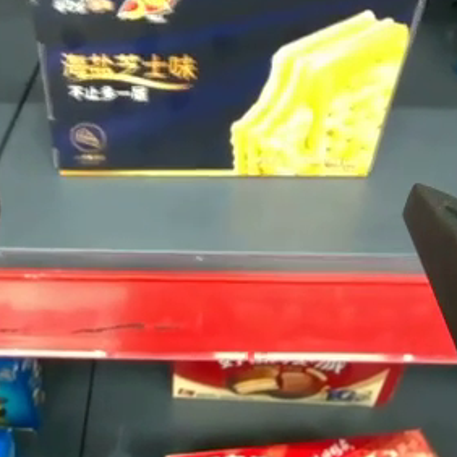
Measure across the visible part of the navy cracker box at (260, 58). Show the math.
Real size ≈ 16.6 cm
Edge pixels: (41, 58), (404, 58)
Apparent size = 404 - 41 = 363 px
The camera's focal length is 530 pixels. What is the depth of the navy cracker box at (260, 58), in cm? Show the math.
Depth = focal length * real size / apparent size = 530 * 16.6 / 363 = 24.2 cm
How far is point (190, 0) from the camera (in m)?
0.223
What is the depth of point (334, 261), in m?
0.235
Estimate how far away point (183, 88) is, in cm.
24.8
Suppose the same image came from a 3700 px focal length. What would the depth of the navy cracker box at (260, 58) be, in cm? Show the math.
Depth = focal length * real size / apparent size = 3700 * 16.6 / 363 = 169.2 cm
